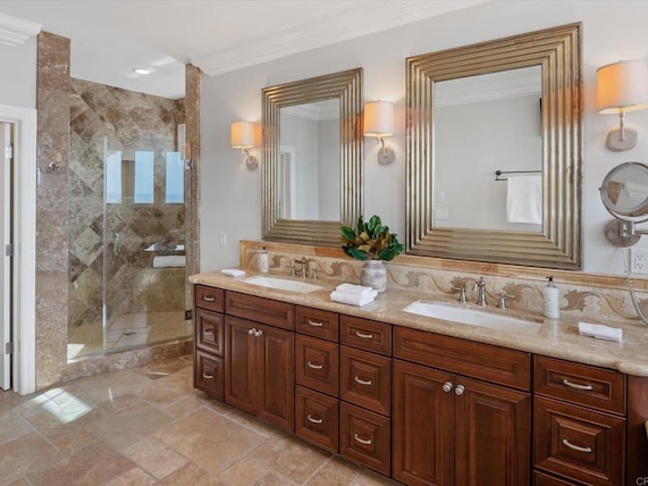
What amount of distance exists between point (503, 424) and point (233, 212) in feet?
8.35

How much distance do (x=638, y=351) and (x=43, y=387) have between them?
376 centimetres

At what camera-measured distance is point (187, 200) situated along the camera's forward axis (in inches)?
150

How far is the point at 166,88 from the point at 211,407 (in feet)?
11.9

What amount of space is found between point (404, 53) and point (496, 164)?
35.5 inches

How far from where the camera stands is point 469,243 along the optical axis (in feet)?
7.62

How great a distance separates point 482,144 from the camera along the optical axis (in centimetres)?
228

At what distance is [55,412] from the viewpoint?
2710mm

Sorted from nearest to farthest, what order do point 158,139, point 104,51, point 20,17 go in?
point 20,17 → point 104,51 → point 158,139

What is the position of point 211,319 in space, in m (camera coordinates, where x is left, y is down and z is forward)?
(0.79, 0.54, 2.79)

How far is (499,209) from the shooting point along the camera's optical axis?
225cm

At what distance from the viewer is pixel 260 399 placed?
99.9 inches

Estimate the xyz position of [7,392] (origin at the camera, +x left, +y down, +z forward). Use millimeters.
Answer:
(2434, 1147, 2983)

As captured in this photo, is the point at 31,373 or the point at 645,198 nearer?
the point at 645,198

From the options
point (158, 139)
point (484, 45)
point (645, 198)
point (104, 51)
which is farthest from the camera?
point (158, 139)

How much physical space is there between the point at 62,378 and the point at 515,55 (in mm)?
3890

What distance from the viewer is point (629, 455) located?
4.77 ft

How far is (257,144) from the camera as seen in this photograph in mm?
3233

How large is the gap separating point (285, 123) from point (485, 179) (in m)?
1.55

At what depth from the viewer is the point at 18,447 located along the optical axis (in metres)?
2.31

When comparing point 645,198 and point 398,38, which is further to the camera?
point 398,38

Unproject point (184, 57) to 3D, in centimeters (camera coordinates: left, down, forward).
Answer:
(125, -165, 352)
